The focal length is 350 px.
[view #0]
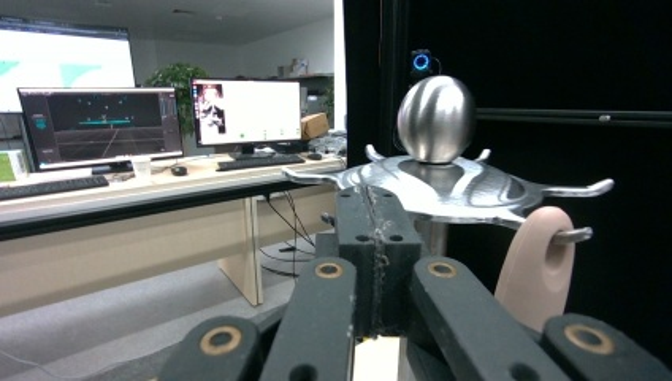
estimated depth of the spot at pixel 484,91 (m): 1.14
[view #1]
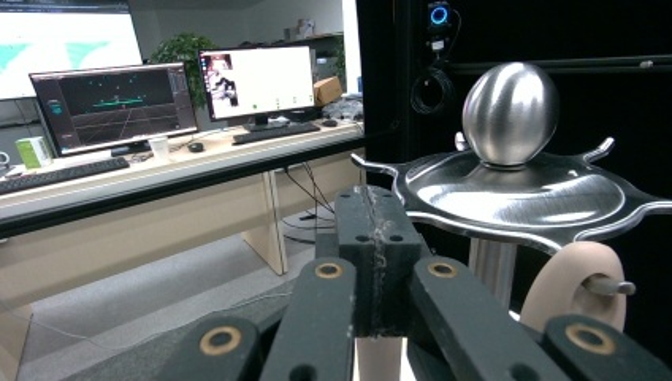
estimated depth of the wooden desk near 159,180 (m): 0.97
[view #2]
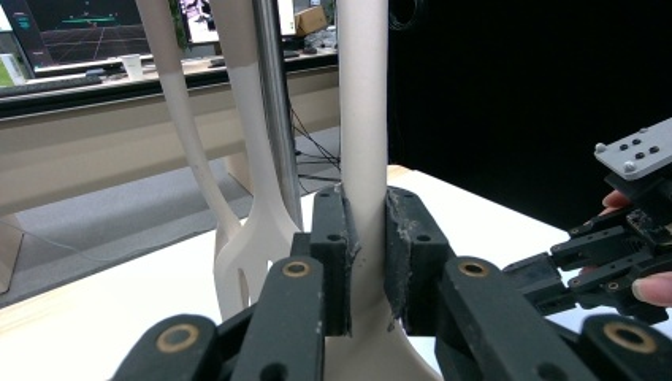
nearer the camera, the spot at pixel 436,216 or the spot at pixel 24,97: spot at pixel 436,216
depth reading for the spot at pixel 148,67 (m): 1.54
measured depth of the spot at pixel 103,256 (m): 1.50
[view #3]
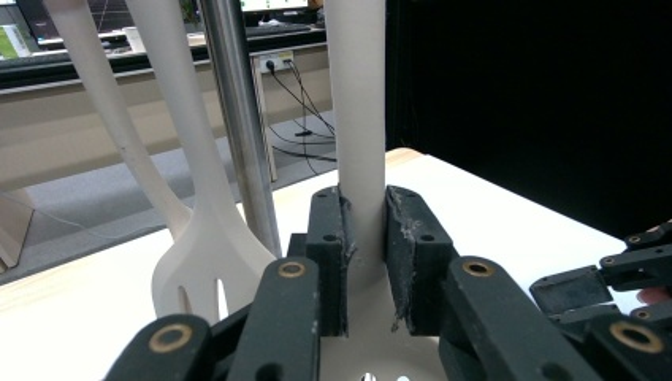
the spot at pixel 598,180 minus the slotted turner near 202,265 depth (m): 0.82
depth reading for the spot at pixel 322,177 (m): 0.59
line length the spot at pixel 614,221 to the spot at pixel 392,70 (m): 0.87
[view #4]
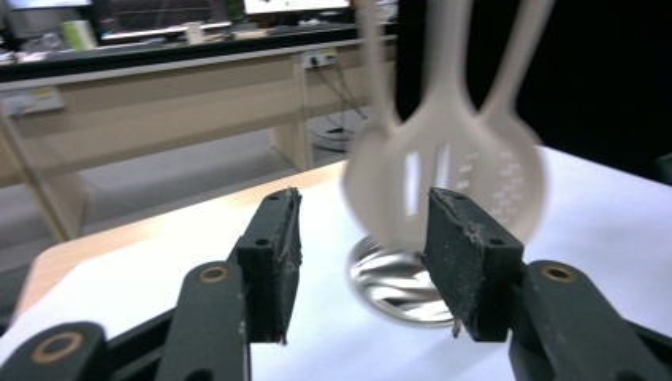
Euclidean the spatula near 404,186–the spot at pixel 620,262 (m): 0.29
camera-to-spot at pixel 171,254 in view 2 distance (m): 0.51
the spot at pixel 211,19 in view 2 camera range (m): 1.63
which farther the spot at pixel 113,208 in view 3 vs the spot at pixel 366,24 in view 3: spot at pixel 113,208 in view 3
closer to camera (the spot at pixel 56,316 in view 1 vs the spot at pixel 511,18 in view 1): spot at pixel 511,18 in view 1
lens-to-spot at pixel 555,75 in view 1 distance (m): 0.99
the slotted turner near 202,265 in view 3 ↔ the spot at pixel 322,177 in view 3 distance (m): 0.45
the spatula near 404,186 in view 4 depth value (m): 0.24
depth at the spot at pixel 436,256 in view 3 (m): 0.07
